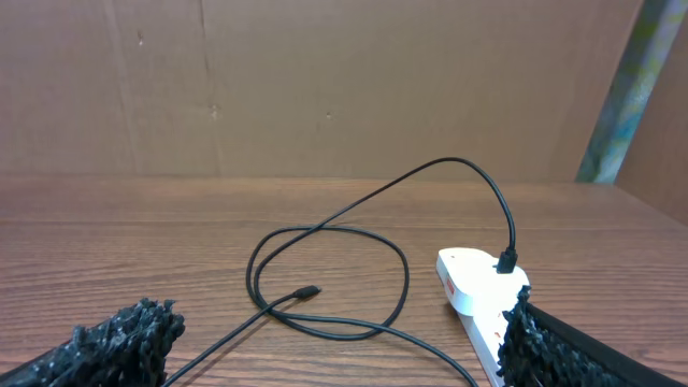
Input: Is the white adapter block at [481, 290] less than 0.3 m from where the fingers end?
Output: yep
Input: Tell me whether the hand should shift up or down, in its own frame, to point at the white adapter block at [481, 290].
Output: down
